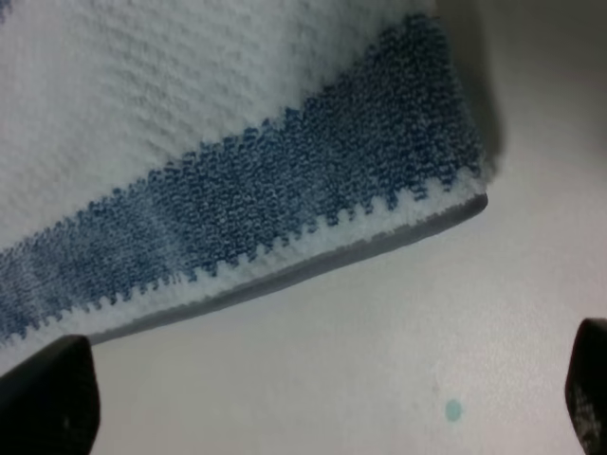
Question: What distance separates the surface at column 554, row 279 from the towel @ column 238, row 161, in cm?
Answer: approximately 11.9 centimetres

Question: What distance separates the surface at column 106, row 161 from the surface at column 183, row 49, in cm?
Answer: approximately 5.9 centimetres

Question: What distance separates the surface at column 483, row 317 from the surface at column 170, row 273, in cm?
Answer: approximately 12.5 centimetres

Question: What distance separates the surface at column 45, row 326 from the surface at column 193, row 216, in cm?
Answer: approximately 12.1 centimetres

Question: depth of the surface at column 106, row 161
I need it in cm.
Answer: approximately 24.1 centimetres

Question: Distance of the towel @ column 238, row 161 from camera < 10 centimetres?
Answer: no

Question: farther from camera: the surface at column 483, row 317 than the surface at column 170, row 273?
Answer: no

